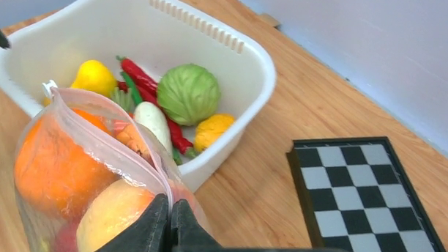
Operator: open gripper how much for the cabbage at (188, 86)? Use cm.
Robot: About 9 centimetres.
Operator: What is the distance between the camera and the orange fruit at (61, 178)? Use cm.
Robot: About 21 centimetres.
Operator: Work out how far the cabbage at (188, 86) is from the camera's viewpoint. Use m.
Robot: About 0.47 metres.
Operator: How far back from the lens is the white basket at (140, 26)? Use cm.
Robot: About 55 centimetres.
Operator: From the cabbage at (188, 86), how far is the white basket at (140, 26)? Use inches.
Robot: About 7 inches.
